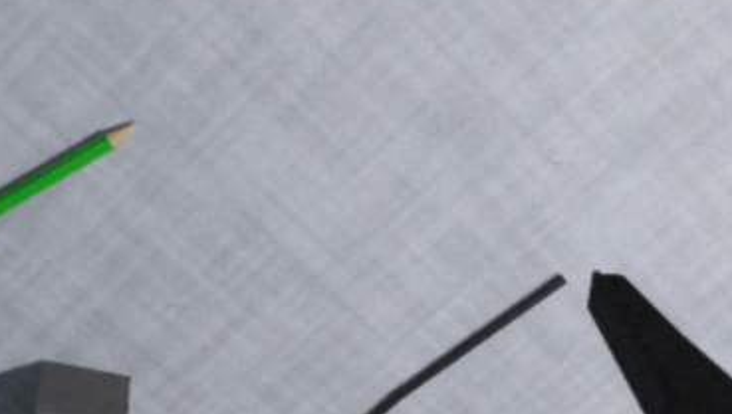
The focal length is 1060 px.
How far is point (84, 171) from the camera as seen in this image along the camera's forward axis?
0.38 m

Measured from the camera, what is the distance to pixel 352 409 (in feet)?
1.44

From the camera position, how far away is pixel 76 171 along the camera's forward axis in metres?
0.38

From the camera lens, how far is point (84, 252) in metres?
0.39

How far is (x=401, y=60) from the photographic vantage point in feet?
1.26

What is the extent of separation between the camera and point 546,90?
1.304ft

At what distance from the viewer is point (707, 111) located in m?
0.41
